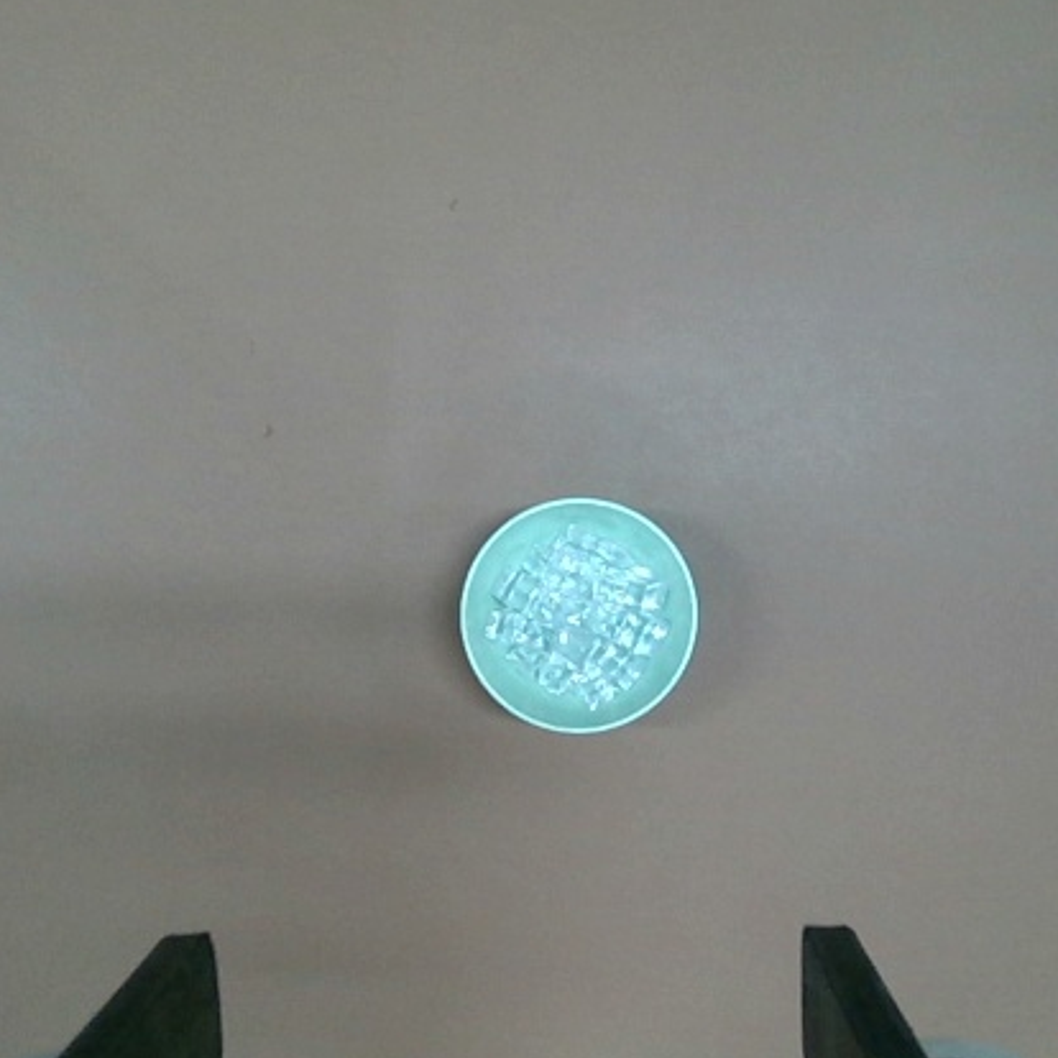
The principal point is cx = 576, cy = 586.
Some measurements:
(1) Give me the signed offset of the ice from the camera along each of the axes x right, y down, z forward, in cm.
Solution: (0.5, 1.2, 59.9)
